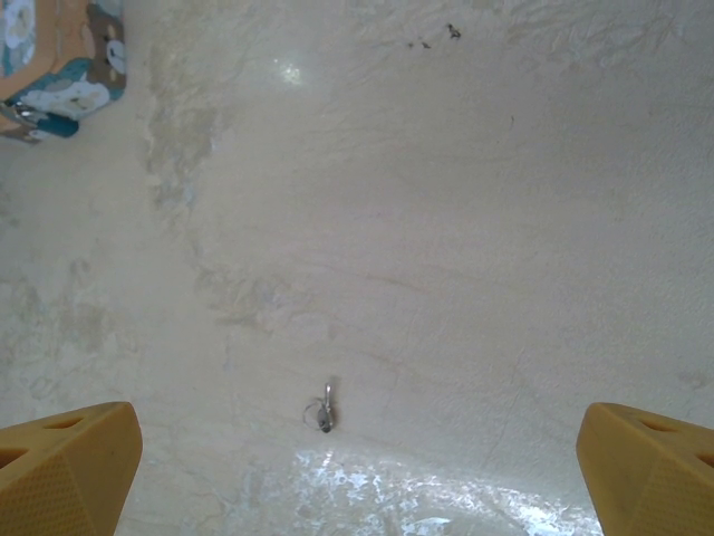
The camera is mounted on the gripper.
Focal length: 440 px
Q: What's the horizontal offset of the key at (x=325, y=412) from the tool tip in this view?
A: 0.020m left
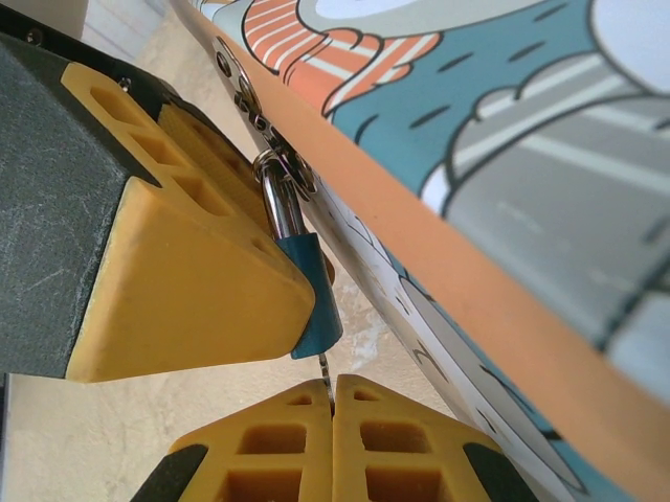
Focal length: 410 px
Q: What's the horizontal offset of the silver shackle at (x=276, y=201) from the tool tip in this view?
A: 0.014m left
